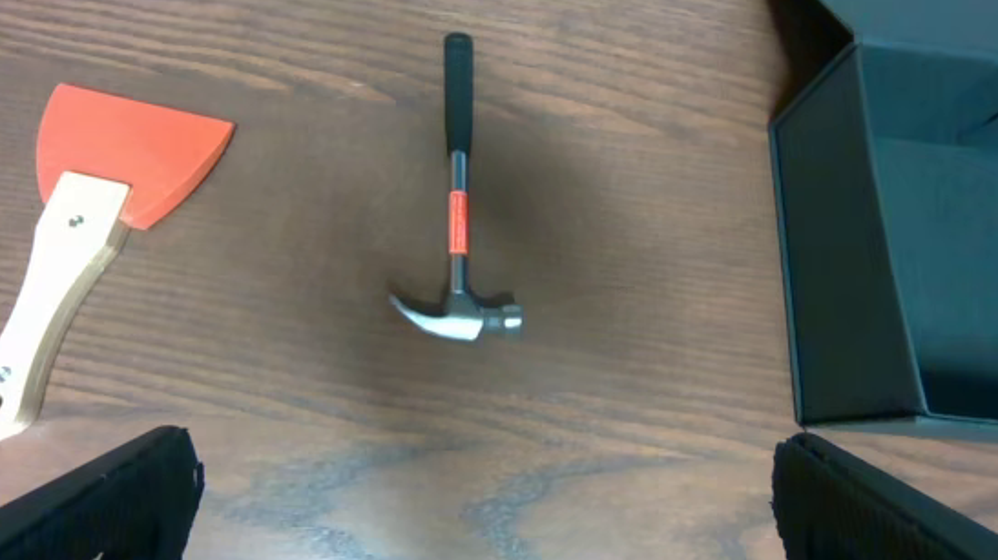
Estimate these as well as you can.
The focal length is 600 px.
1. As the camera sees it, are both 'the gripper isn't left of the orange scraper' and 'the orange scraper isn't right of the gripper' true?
yes
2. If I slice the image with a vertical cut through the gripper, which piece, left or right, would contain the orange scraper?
left
